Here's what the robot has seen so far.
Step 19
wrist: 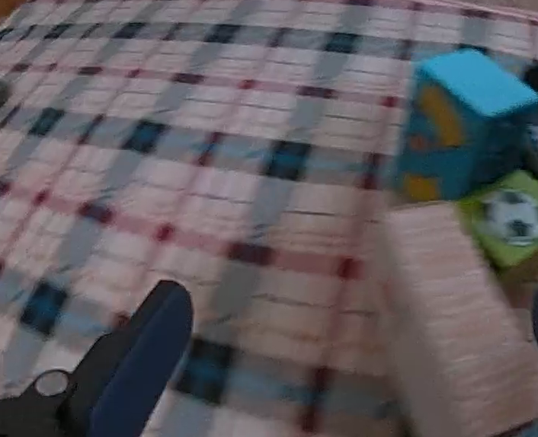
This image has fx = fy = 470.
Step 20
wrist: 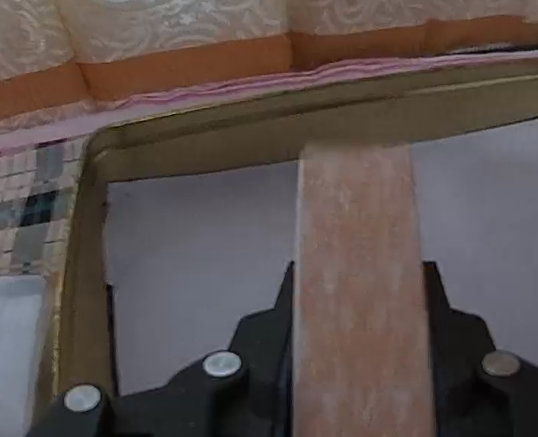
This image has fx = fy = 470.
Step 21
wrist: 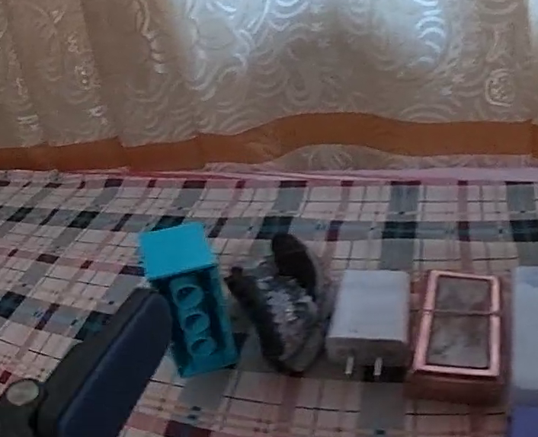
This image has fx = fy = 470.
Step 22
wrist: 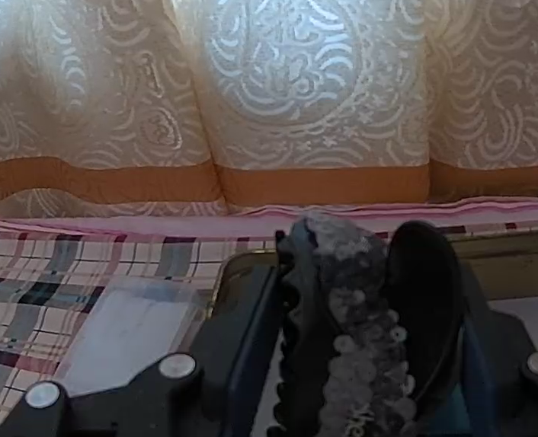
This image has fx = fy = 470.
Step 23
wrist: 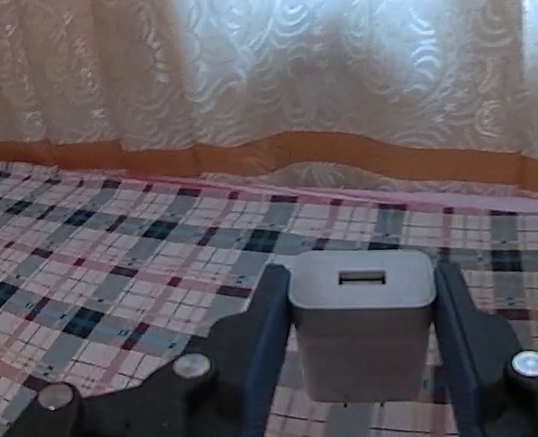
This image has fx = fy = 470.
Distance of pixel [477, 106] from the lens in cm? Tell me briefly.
The picture puts pixel [477, 106] at a depth of 31.9 cm.
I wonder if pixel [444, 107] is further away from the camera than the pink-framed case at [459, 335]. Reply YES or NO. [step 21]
YES
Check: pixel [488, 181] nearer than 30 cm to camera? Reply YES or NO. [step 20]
YES
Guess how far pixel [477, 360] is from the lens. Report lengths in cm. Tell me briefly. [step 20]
Measured from the camera, pixel [477, 360] is 7.6 cm away.
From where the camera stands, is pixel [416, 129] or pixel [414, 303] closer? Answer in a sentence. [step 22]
Measured from the camera, the closer of pixel [416, 129] and pixel [414, 303] is pixel [414, 303].
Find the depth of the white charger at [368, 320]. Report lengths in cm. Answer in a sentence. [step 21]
The range from the camera to the white charger at [368, 320] is 21.5 cm.
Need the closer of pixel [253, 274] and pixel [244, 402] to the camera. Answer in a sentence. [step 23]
Of pixel [253, 274] and pixel [244, 402], the lower depth value goes to pixel [244, 402].
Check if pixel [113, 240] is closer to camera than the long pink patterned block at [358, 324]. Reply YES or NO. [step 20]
NO
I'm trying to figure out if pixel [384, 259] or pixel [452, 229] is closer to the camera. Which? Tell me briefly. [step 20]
Depth-wise, of pixel [384, 259] and pixel [452, 229], the nearer is pixel [384, 259].
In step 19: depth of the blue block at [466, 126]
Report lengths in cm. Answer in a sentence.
Along the camera's viewing axis, the blue block at [466, 126] is 14.6 cm out.
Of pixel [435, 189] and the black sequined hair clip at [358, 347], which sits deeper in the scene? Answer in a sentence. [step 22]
Between pixel [435, 189] and the black sequined hair clip at [358, 347], the greater distance from the camera belongs to pixel [435, 189].
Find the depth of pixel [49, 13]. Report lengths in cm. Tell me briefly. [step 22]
The camera sees pixel [49, 13] at a depth of 25.9 cm.
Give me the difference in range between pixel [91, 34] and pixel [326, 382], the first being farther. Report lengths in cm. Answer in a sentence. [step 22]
How much farther pixel [91, 34] is than pixel [326, 382] from the camera: 16.3 cm.
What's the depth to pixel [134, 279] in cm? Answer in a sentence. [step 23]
From where the picture was taken, pixel [134, 279] is about 31.3 cm away.
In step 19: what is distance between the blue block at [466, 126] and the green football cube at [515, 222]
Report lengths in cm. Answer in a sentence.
The vector from the blue block at [466, 126] to the green football cube at [515, 222] has a length of 3.9 cm.
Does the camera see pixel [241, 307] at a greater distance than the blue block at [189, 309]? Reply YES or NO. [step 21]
YES
